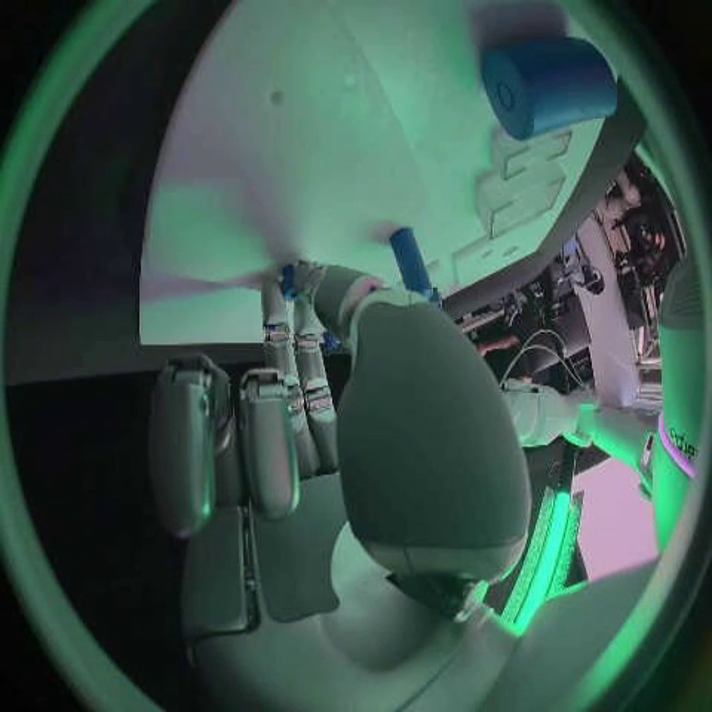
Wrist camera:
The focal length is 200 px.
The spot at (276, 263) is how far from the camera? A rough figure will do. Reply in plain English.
Approximately 11 cm.
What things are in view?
A grey robotic hand, blue cylinders on a pale table, another robot arm and a cluttered background are in view.
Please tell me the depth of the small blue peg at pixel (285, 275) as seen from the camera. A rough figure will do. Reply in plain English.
12 cm or so.
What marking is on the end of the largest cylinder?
Its flat end has a small dark ring on it.
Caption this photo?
Robotic hand reaching over a pale table
